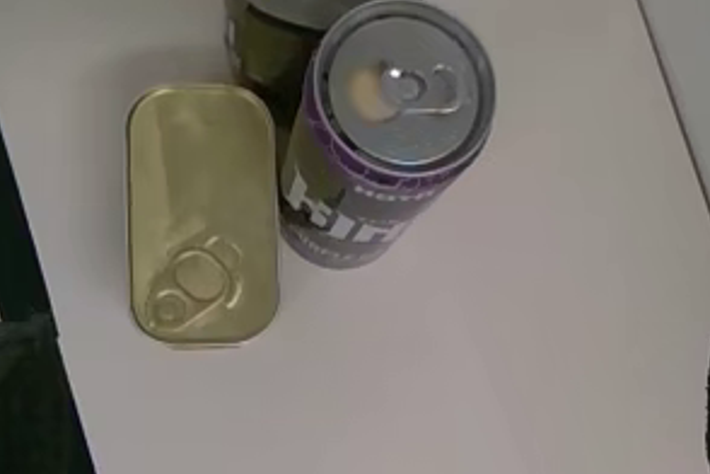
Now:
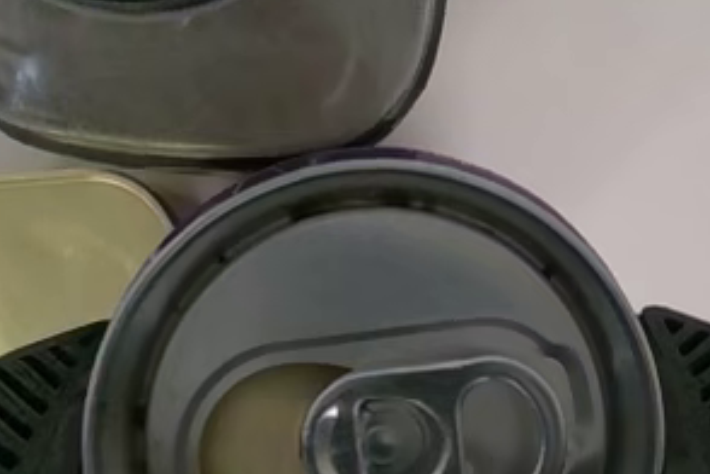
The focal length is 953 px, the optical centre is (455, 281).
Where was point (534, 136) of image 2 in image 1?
hidden
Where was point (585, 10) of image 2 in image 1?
hidden
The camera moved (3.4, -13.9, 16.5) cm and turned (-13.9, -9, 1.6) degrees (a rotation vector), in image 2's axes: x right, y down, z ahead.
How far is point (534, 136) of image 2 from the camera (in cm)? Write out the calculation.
Match in image 1: hidden, so can't triangulate
Estimated depth ≈ 24.1 cm
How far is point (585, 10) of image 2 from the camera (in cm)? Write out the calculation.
Match in image 1: hidden, so can't triangulate
Estimated depth ≈ 24.0 cm
